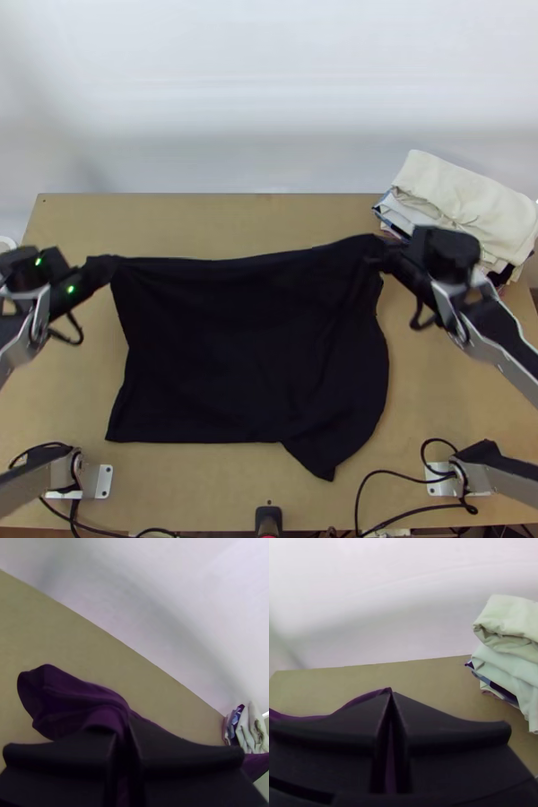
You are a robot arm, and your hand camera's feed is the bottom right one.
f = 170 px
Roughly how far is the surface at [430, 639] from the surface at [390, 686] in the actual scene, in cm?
Around 17.7cm.
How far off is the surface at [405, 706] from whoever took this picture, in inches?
Around 2.8in.
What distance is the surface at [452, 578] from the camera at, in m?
Around 0.348m.
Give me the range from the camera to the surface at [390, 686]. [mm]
Around 424mm.
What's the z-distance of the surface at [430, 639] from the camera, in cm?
Around 47.7cm.
